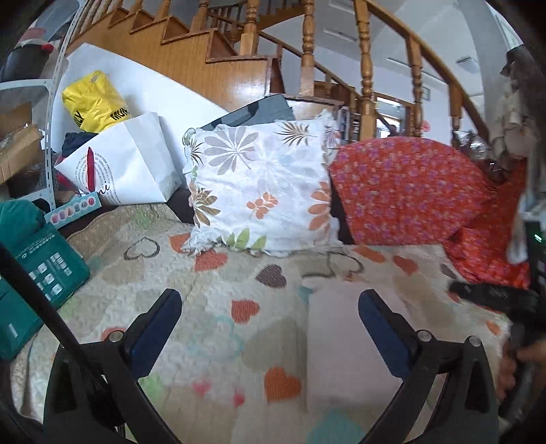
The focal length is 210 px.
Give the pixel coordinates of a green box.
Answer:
(41, 270)

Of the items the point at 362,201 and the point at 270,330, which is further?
the point at 362,201

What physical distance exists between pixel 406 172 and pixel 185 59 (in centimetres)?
95.1

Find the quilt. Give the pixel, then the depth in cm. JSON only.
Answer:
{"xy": [212, 307], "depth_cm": 37.5}

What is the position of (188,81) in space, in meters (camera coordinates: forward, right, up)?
(0.646, -0.330, 0.595)

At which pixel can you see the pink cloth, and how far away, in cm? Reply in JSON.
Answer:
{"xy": [345, 342], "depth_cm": 24.9}

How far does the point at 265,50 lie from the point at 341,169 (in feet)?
11.70

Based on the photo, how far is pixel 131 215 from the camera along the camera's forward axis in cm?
60.4

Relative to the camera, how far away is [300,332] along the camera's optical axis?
33.3cm

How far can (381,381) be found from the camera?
0.618 feet

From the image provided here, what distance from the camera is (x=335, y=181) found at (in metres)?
0.60

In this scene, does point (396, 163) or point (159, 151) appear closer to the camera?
point (396, 163)

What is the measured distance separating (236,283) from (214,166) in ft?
1.13

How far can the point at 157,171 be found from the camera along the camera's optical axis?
0.63 m

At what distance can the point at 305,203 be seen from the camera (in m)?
0.54

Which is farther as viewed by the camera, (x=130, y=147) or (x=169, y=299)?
(x=130, y=147)

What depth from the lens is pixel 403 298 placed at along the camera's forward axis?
402 mm

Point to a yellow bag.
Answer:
(92, 102)

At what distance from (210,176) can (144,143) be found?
0.29 metres

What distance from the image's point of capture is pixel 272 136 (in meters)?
0.54

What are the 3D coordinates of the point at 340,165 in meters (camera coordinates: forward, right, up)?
(0.582, 0.210, 0.190)

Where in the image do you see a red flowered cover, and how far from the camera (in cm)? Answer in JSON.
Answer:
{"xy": [410, 191], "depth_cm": 57.0}

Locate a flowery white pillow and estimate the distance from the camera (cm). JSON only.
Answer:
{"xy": [263, 191], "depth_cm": 54.9}
